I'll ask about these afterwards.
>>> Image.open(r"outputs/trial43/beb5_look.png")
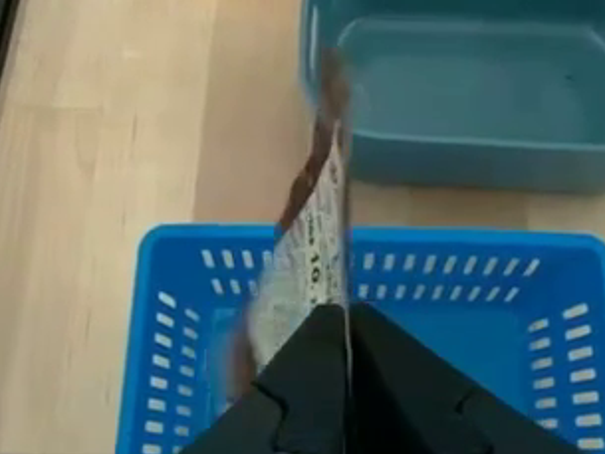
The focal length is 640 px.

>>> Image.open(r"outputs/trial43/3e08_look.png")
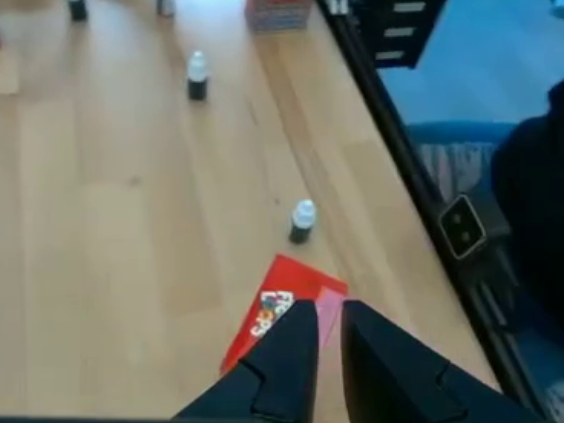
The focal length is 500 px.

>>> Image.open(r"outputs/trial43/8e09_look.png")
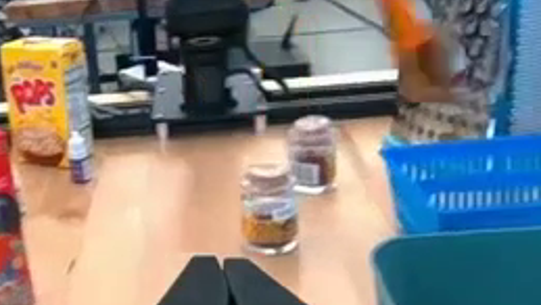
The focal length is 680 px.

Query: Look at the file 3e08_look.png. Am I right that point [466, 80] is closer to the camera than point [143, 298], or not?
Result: no
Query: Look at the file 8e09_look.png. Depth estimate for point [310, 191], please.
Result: ~589 millimeters
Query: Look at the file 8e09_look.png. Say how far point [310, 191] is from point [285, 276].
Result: ~138 millimeters
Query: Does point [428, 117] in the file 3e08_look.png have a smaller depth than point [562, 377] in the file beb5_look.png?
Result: no
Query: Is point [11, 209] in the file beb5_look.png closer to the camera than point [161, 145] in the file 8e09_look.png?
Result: yes
